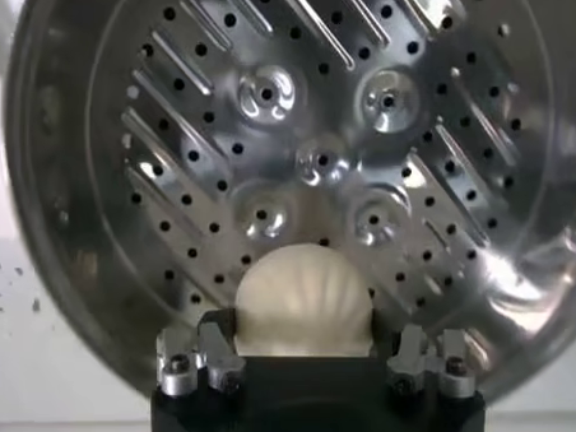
Query: Figure out whether the spot at pixel 82,317 or the perforated tray at 317,162 is nearer the camera.
Result: the spot at pixel 82,317
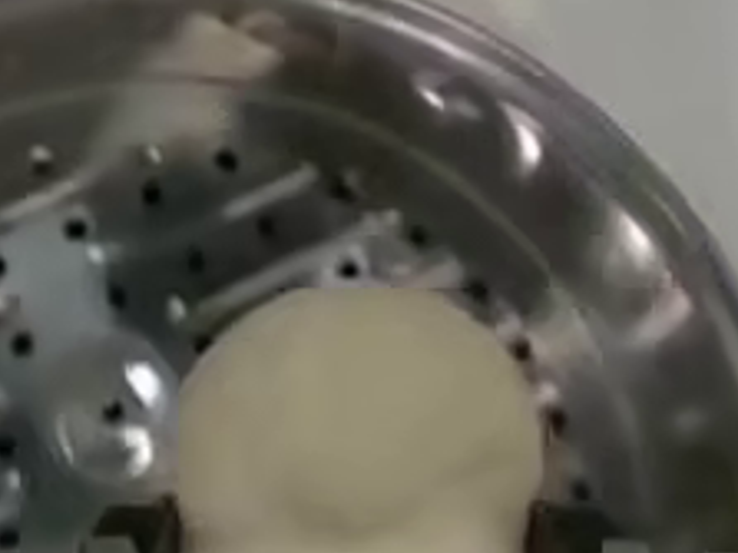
Query: Figure out whether the spot at pixel 412,349 or the spot at pixel 633,369 is nearer the camera.
Result: the spot at pixel 412,349
